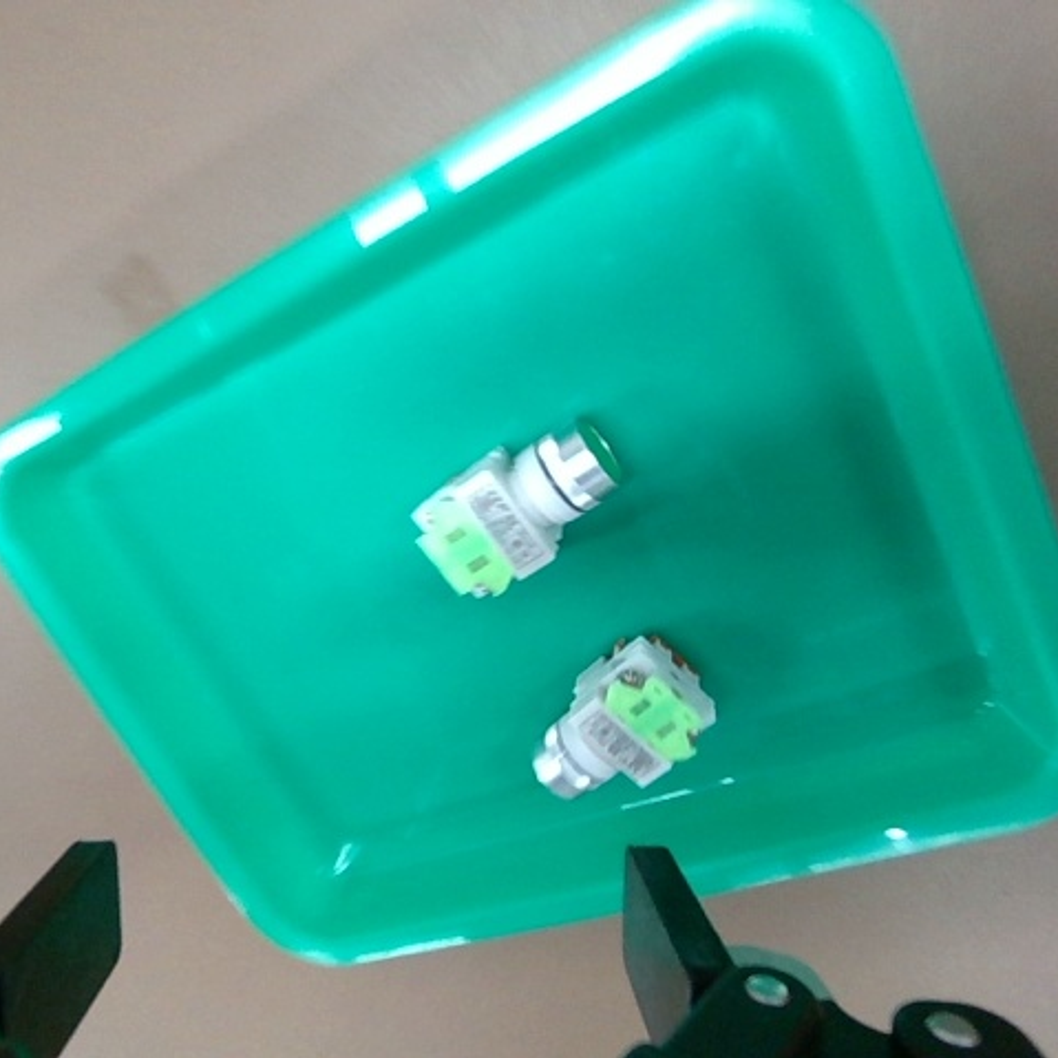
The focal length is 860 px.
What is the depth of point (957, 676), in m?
0.283
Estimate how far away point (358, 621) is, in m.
0.334
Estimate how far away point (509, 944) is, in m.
0.383
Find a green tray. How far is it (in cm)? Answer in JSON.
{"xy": [694, 252], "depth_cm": 25.4}
